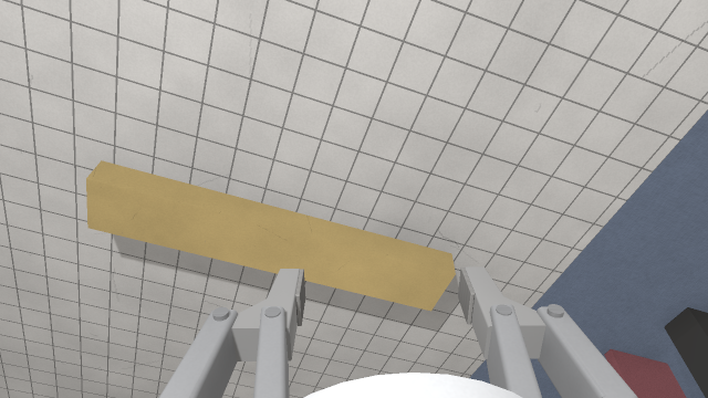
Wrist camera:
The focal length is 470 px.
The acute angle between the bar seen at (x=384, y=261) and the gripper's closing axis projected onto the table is 18 degrees.
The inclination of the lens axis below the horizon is 52 degrees.
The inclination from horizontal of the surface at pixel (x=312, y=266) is 0 degrees.
